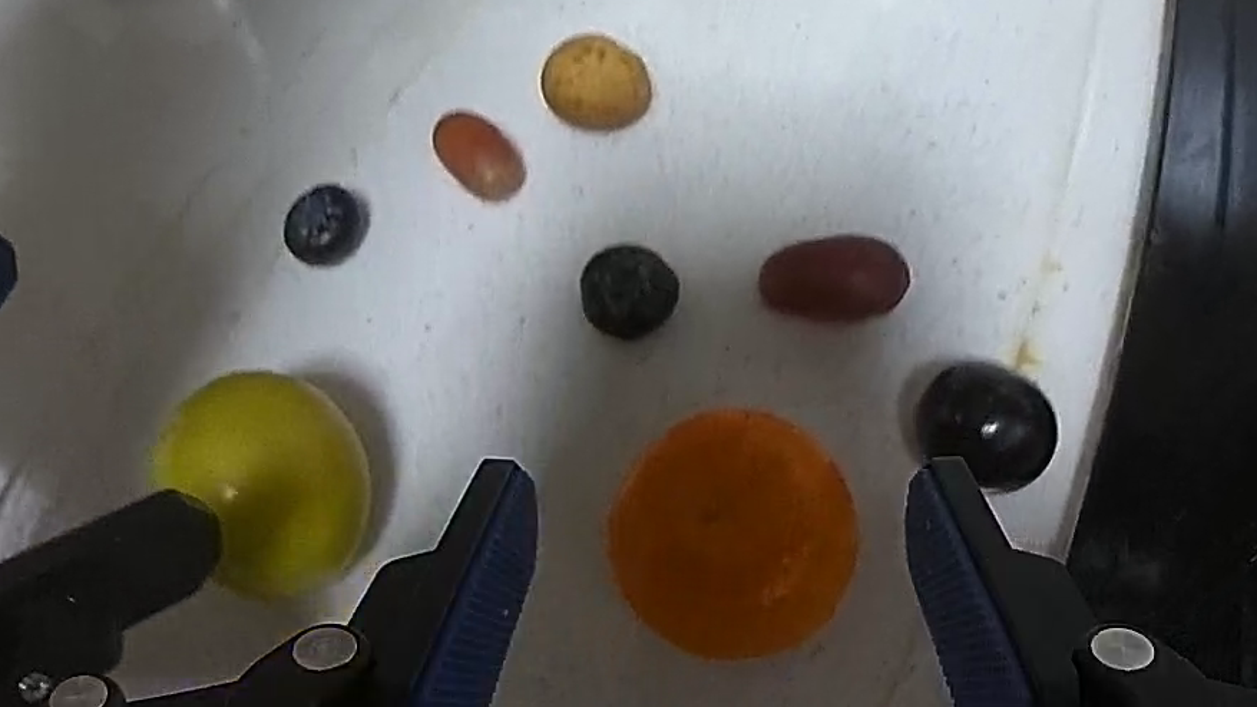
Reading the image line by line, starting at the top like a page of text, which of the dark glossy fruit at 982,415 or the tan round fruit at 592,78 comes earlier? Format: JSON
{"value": "the tan round fruit"}

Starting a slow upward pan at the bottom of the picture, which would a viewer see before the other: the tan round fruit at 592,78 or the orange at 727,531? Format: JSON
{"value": "the orange"}

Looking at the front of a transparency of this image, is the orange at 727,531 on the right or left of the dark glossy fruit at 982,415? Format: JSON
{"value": "left"}

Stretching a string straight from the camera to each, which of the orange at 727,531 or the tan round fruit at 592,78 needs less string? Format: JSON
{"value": "the orange"}

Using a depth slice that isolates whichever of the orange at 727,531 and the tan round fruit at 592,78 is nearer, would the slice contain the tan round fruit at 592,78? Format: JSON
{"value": "no"}

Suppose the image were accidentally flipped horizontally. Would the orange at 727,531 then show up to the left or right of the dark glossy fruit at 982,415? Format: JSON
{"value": "right"}

